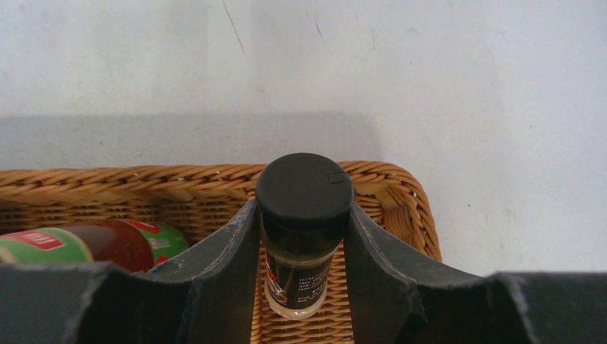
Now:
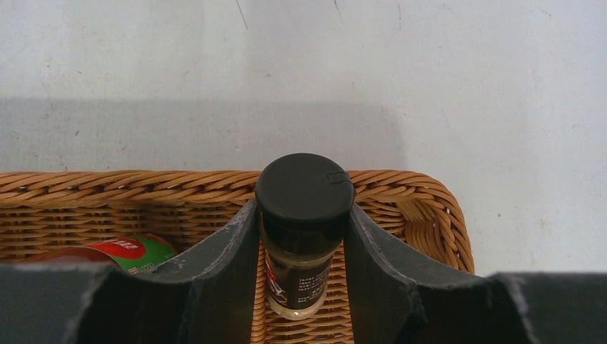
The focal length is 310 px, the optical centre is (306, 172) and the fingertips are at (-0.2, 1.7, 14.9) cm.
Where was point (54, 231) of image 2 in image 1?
[82, 224]
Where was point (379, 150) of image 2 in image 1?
[360, 151]
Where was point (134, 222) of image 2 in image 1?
[149, 216]
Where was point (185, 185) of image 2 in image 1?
[192, 176]
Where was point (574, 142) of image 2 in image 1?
[532, 141]
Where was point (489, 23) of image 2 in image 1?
[452, 42]
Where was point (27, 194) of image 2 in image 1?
[64, 186]
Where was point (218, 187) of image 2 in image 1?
[220, 177]
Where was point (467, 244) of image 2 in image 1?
[432, 222]
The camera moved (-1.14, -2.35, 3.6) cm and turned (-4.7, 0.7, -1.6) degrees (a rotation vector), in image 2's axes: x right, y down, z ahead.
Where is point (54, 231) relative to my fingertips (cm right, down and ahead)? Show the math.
Match in image 1: (82, 224)
Lens distortion: small
Corrected for the turn = (82, 224) rotated by (4.7, -0.7, 1.6) degrees = (77, 192)
Parallax in y = 192 - 231 = -39 px
Pixels from centre = 192 - 172 = 20 px
Depth = (focal length * move down - pixels from centre * move ahead) / parallax = (310 * (-2.35) - 20 * 3.6) / (-39) = (-728.5 - 72) / (-39) = -800.5 / (-39) = 20.5 cm
Right of the camera ~ -16.9 cm
Down from the camera ~ 4.0 cm
Offset = (right, down, depth) - fingertips = (-16.9, 4.0, 20.5) - (-0.2, 1.7, 14.9) = (-16.7, 2.3, 5.6) cm
Would the fingertips close on that exact spot? no
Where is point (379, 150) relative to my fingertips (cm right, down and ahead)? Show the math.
Match in image 1: (360, 151)
Lens distortion: small
Corrected for the turn = (360, 151) rotated by (4.7, -0.7, 1.6) degrees = (357, 127)
Parallax in y = 127 - 150 = -23 px
Pixels from centre = 127 - 172 = -45 px
Depth = (focal length * move down - pixels from centre * move ahead) / parallax = (310 * (-2.35) - (-45) * 3.6) / (-23) = (-728.5 - (-162)) / (-23) = -566.5 / (-23) = 24.6 cm
Right of the camera = (x - centre x) * depth / focal length = (379 - 306) * 24.6 / 310 = 5.8 cm
Down from the camera = (y - centre y) * depth / focal length = (150 - 172) * 24.6 / 310 = -1.7 cm
Offset = (right, down, depth) - fingertips = (5.8, -1.7, 24.6) - (-0.2, 1.7, 14.9) = (6.0, -3.4, 9.7) cm
Would the fingertips close on that exact spot? no
